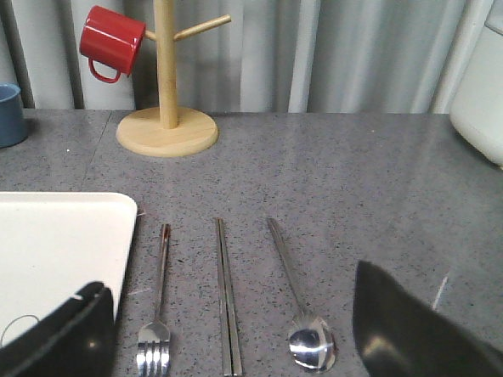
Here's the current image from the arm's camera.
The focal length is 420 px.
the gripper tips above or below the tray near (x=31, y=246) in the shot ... Below
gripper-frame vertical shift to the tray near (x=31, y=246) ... 12 cm down
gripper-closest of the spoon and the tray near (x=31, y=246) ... The spoon
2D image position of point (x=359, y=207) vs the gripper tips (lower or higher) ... Higher
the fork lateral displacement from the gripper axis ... 6 cm to the left
